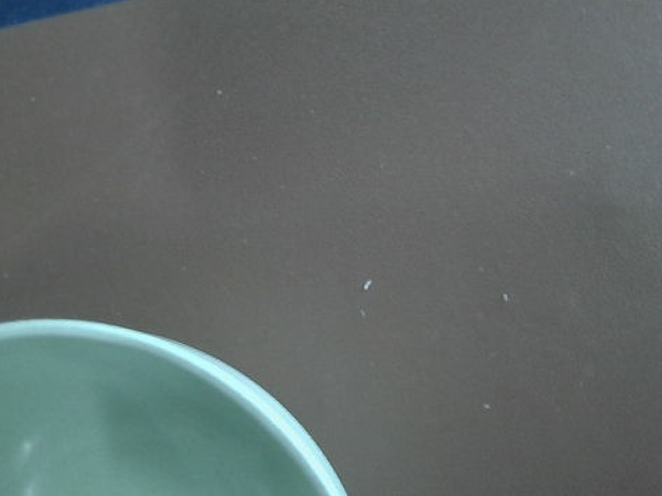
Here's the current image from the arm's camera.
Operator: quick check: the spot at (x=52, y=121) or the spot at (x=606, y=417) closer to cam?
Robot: The spot at (x=606, y=417)
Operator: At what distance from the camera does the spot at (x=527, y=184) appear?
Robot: 17.7 cm
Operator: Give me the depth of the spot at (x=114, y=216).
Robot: 19.2 cm
